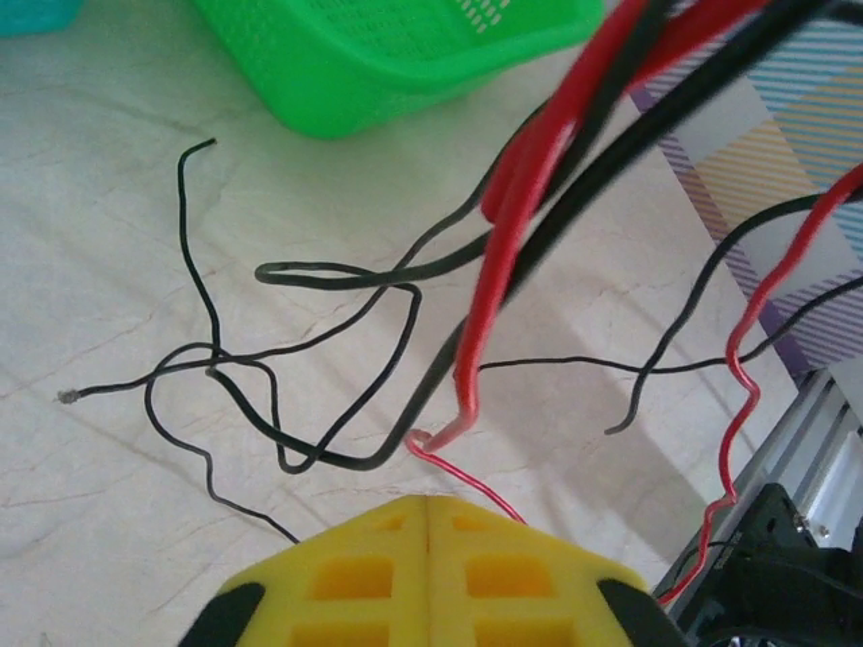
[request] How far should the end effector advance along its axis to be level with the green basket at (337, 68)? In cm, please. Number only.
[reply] 18.1
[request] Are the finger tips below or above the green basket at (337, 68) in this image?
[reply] below
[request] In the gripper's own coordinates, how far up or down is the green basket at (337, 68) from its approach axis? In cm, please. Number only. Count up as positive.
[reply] 7.3
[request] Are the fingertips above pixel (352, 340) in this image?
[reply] no
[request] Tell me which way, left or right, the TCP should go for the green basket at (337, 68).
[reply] left
